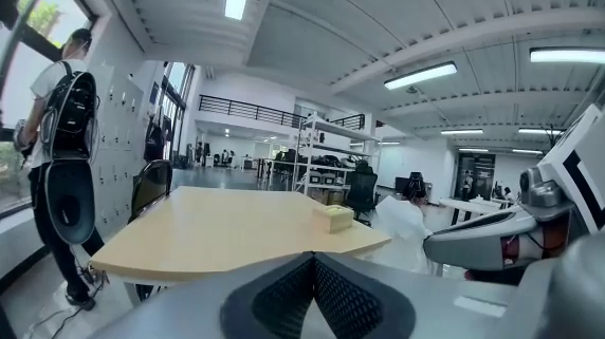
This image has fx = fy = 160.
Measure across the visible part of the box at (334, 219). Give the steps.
Actual span ~ 17.6 cm
Edge pixels: (312, 219), (352, 219)
Apparent span = 352 - 312 = 40 px
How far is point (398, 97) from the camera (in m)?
3.247
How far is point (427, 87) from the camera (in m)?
2.518
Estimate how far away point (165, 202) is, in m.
0.615
